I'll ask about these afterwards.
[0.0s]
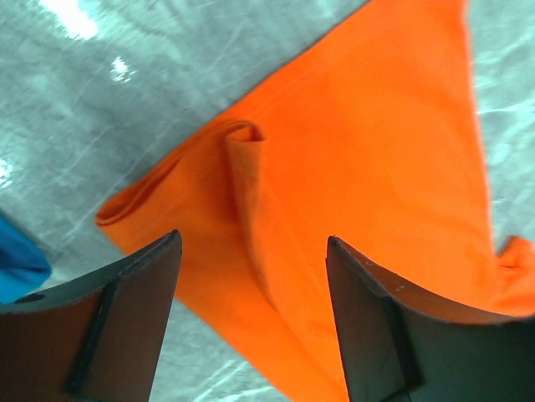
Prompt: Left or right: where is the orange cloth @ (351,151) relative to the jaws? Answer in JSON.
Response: {"answer": "right"}

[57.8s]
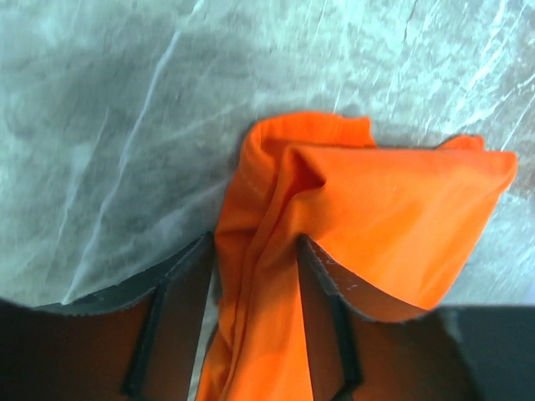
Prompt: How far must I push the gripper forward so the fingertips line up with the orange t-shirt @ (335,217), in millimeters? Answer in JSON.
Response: {"answer_mm": 9}

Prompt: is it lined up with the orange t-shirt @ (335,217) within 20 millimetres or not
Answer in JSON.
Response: {"answer": false}

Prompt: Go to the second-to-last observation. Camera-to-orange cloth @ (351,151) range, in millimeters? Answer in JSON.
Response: {"answer_mm": 246}

